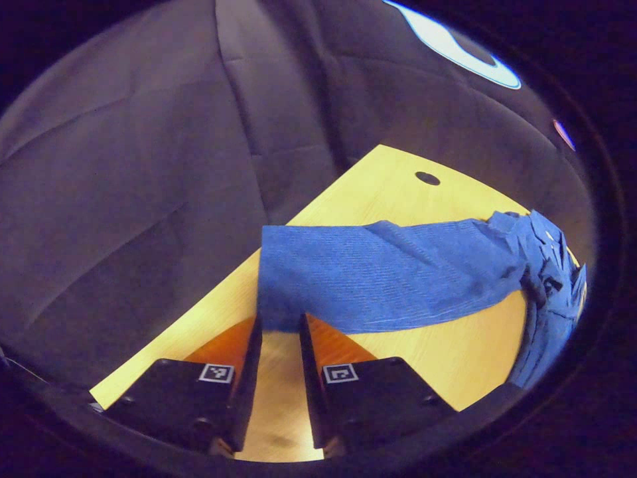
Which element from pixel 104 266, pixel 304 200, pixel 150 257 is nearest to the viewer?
pixel 104 266

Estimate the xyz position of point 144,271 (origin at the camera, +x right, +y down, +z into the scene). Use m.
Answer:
(-0.434, 0.093, 0.397)

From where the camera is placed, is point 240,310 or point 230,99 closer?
point 240,310

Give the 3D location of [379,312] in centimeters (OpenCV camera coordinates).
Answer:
(5.5, 7.0, 16.9)

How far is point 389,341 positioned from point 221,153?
1.705 ft

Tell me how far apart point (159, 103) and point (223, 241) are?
1.499 ft

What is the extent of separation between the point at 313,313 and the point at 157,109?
492 millimetres

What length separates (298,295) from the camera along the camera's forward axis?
6.88 inches

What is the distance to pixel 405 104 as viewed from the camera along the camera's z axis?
14.58 inches

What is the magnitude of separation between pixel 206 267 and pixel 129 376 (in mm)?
502

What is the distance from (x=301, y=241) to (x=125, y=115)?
0.443 m

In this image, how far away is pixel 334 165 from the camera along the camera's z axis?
642 millimetres

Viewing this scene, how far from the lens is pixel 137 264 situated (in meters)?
0.376

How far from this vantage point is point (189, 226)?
0.458m

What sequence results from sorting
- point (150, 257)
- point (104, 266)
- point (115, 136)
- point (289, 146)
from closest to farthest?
1. point (115, 136)
2. point (104, 266)
3. point (150, 257)
4. point (289, 146)

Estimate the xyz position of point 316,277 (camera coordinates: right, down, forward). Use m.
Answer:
(-0.001, 0.040, 0.190)

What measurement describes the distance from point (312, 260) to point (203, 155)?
40.1 cm

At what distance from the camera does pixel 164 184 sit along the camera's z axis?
0.360 meters

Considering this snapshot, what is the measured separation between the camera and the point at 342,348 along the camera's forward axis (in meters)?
0.098

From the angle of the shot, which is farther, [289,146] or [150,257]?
[289,146]

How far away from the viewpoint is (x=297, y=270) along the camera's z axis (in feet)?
0.637

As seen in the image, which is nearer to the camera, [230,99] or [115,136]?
[115,136]

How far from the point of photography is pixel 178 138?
332 millimetres
